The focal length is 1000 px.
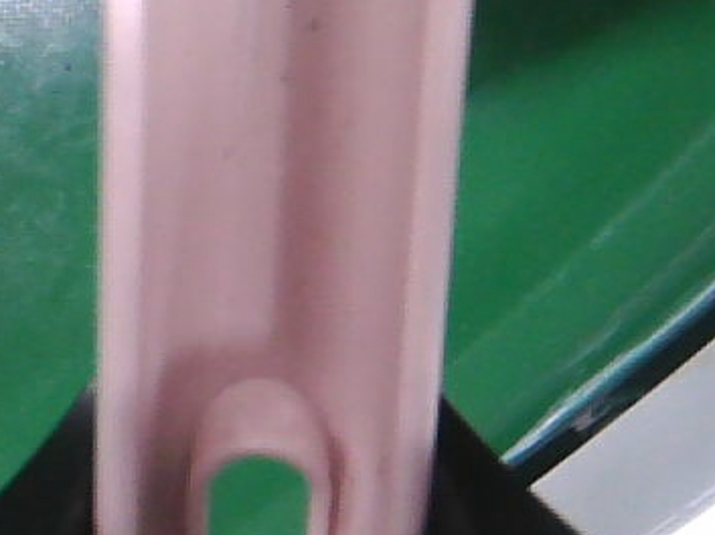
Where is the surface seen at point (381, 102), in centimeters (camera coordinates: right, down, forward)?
(0.2, -1.5, 9.1)

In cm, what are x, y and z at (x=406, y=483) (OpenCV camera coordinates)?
(0.4, 2.0, 9.4)

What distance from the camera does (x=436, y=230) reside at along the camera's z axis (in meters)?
0.094

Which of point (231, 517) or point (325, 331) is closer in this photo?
point (325, 331)

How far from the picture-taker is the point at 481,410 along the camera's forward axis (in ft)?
0.770

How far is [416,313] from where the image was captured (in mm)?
93

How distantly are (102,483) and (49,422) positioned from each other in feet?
0.513

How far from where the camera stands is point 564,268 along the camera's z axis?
211 mm

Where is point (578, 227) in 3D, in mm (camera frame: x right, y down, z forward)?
(44, -8, 205)

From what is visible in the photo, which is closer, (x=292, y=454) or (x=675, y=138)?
(x=292, y=454)

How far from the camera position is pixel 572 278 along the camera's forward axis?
0.697ft

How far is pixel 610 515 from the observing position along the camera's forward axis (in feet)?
0.689

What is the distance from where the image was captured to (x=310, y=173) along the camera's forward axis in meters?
0.092

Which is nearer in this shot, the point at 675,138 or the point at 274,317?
the point at 274,317

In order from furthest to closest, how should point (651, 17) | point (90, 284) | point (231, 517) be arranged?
1. point (231, 517)
2. point (90, 284)
3. point (651, 17)

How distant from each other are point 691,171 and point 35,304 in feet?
0.451

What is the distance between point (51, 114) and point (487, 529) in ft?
0.440

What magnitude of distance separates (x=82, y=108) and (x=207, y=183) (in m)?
0.107

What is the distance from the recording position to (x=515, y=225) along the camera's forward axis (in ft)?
0.670

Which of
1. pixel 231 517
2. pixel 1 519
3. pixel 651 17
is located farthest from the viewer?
pixel 231 517

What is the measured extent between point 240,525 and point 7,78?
0.120m

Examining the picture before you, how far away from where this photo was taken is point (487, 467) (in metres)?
0.096

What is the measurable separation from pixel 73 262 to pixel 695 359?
0.128 meters
